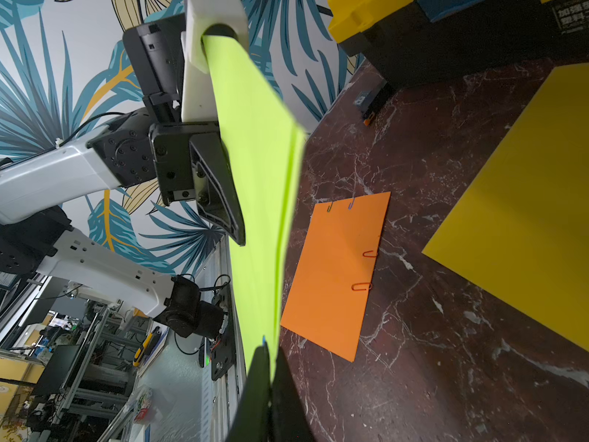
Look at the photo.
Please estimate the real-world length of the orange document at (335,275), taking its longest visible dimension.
21.0cm
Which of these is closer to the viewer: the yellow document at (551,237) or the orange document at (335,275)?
the yellow document
